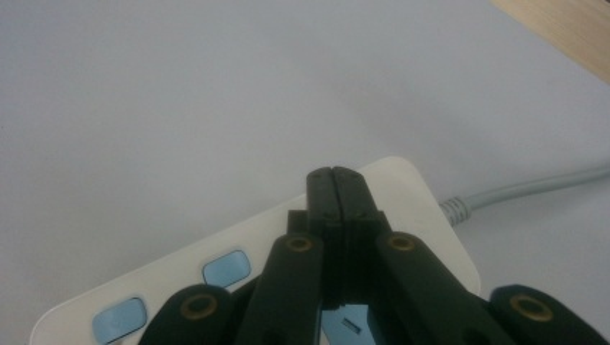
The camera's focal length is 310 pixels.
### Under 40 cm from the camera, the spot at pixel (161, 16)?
Yep.

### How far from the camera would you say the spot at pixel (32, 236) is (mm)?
About 153 mm.

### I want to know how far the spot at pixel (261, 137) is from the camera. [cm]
About 17.7 cm.

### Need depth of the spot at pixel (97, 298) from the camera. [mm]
About 120 mm.

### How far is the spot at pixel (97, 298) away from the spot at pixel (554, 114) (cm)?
About 26.1 cm.

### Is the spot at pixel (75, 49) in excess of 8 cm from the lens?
Yep.

